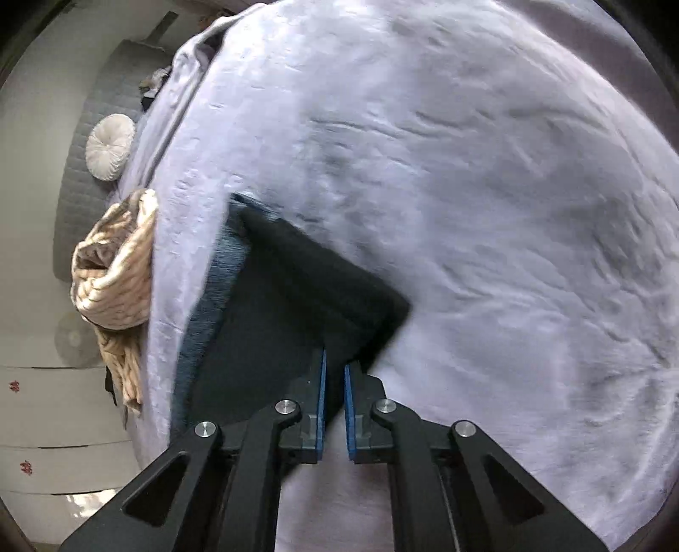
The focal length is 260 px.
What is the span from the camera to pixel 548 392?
6.6 centimetres

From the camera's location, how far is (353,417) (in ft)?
0.258

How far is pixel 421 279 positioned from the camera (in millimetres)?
108

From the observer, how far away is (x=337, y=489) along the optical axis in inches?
4.63

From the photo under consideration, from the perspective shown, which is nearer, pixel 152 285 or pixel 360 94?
pixel 360 94

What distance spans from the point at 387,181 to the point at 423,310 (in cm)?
6.4

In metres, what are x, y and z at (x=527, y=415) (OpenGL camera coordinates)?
(0.074, -0.048, -0.070)

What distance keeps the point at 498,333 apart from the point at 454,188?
0.202 ft

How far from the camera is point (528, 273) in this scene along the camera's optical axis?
0.076 metres

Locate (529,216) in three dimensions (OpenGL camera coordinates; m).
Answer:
(0.073, 0.027, -0.075)

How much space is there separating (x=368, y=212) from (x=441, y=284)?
52mm

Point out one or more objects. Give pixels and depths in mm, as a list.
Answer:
- black pants [297,297]: 150 mm
- pale lilac bedspread [488,191]: 86 mm

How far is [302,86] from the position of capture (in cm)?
15.2

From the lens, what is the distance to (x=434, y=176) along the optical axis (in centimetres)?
10.2

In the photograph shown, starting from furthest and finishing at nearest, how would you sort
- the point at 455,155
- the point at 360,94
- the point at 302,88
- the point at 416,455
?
the point at 302,88
the point at 360,94
the point at 455,155
the point at 416,455

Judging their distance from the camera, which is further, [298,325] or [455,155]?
[298,325]

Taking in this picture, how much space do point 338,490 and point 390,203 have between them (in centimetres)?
15.8

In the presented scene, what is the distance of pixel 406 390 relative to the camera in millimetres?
107
